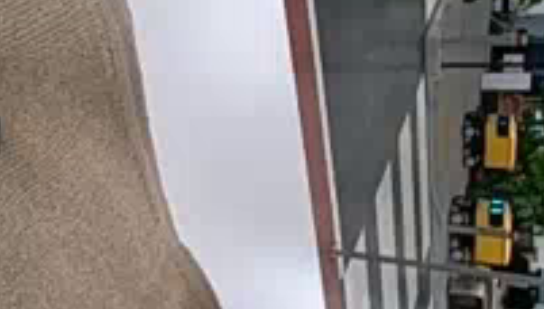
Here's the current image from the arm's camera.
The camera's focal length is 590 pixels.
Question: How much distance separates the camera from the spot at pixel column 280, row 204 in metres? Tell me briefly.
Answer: The spot at pixel column 280, row 204 sits about 0.41m away.

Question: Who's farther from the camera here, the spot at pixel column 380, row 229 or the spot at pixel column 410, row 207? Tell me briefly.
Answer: My answer is the spot at pixel column 410, row 207.

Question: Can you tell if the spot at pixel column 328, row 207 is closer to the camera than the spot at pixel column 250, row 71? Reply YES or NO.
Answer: NO

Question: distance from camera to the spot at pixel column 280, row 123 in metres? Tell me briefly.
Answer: Its depth is about 0.41m.

